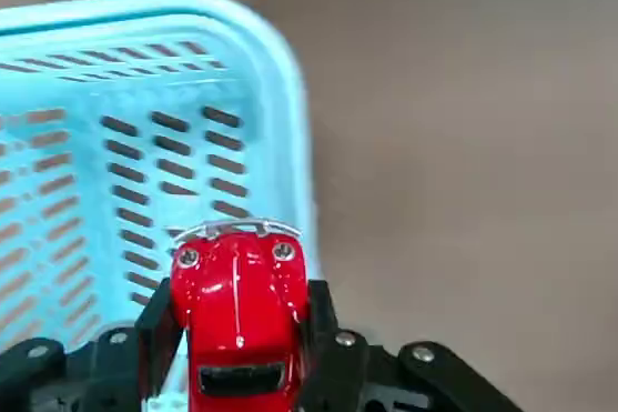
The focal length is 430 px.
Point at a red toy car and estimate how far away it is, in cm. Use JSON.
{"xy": [239, 277], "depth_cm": 13.3}
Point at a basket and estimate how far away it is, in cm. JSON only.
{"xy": [85, 129], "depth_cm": 38.9}
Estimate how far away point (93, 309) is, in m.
0.41
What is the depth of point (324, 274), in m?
0.41
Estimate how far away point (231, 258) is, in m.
0.14
